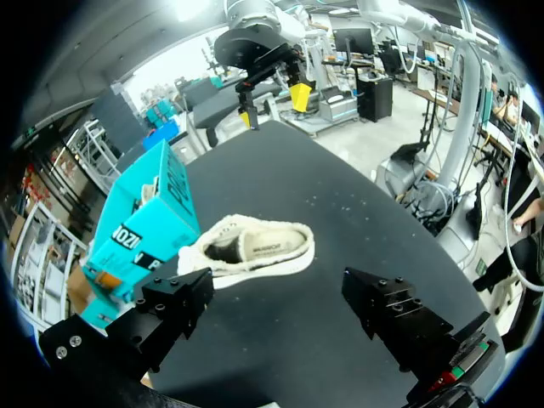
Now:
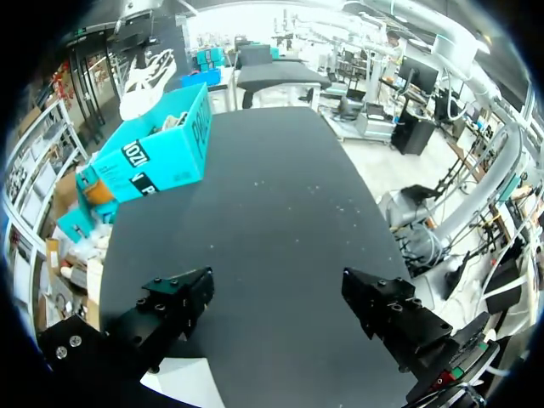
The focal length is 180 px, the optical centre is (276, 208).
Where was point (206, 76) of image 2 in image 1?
[164, 131]
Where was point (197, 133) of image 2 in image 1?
[176, 192]
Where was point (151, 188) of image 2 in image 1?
[156, 262]
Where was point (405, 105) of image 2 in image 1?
[356, 75]
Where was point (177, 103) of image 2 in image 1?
[145, 170]
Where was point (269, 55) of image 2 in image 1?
[212, 86]
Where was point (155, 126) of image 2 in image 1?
[136, 198]
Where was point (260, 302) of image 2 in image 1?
[308, 333]
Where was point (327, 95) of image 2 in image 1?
[282, 99]
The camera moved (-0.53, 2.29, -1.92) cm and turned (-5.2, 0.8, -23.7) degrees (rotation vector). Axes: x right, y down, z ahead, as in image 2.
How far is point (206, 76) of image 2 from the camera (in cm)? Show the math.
Same point in image 1: (164, 131)
Lens distortion: too large to triangulate
Depth by eye ≈ 103.8 cm
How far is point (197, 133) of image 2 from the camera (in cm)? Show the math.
Same point in image 1: (176, 192)
Lens distortion: too large to triangulate
Depth by eye ≈ 39.4 cm
